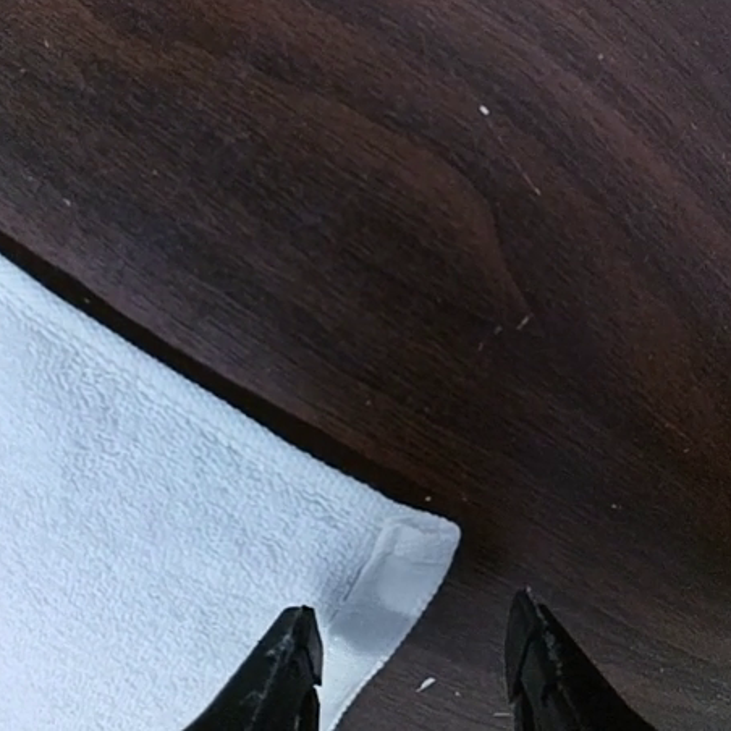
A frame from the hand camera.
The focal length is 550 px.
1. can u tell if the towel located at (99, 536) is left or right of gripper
left
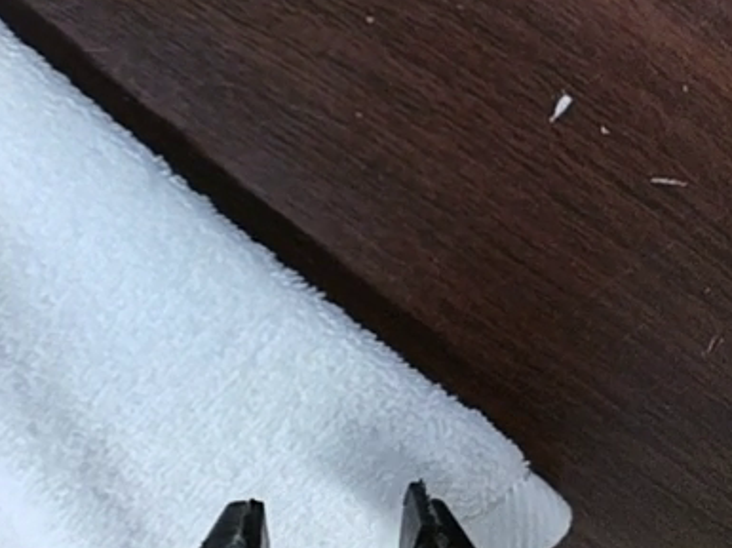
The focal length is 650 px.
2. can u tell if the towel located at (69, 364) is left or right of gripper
left
